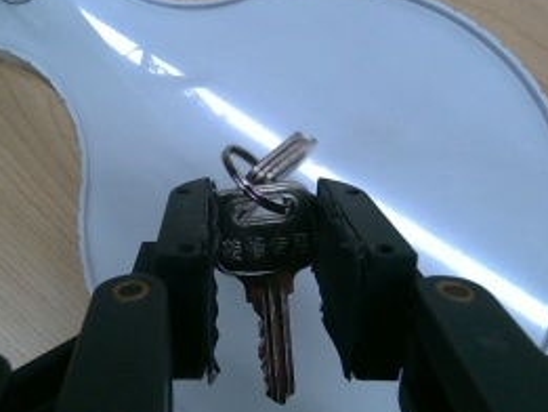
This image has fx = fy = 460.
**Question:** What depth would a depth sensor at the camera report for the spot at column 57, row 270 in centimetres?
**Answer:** ~16.9 cm

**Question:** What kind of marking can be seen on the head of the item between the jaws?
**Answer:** A row of characters is marked across its head.

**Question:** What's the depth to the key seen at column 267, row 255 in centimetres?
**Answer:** ~10.8 cm

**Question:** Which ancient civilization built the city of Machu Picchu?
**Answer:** The Inca civilization

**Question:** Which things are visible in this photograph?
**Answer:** A key, metal rings, a gripper, a glossy rimmed object, a tabletop

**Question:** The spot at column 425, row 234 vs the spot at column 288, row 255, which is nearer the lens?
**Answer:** The spot at column 288, row 255

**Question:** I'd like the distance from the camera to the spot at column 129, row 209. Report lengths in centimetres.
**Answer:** ~15.7 cm

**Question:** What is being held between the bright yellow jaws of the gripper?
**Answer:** The jaws are black; they hold a key.

